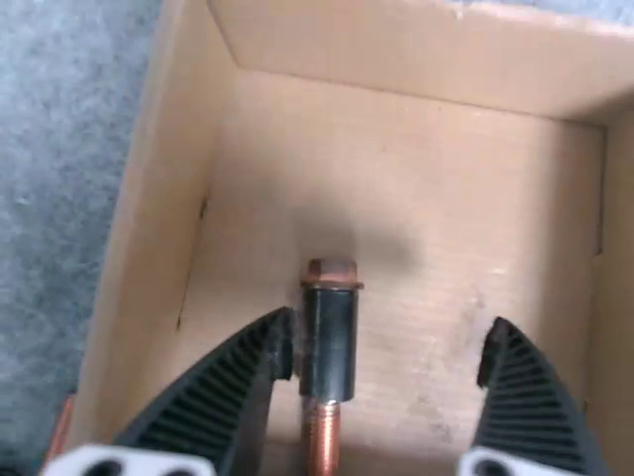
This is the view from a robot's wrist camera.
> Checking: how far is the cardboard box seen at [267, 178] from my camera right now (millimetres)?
160
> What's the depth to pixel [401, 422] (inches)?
6.0
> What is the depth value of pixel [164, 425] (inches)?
3.2
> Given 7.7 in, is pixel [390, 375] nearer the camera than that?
yes
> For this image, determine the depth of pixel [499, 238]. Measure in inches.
6.2
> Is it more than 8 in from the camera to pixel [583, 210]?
no
